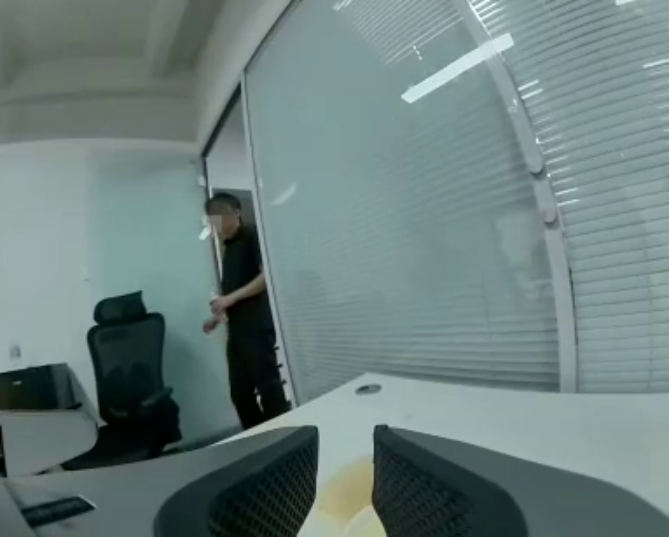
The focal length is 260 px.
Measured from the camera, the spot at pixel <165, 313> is 167cm away.
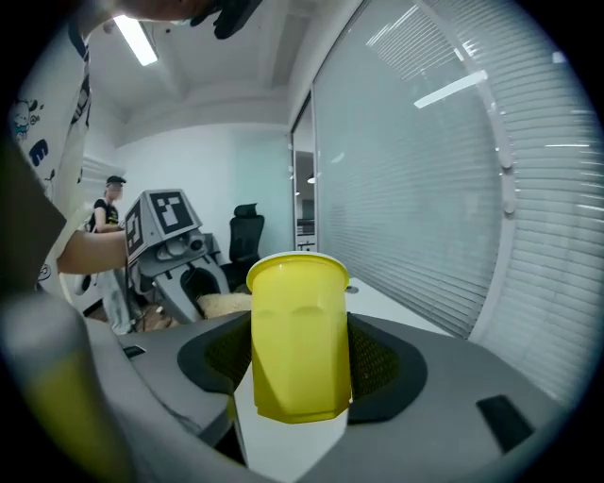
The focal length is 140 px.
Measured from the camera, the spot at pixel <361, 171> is 60cm away.
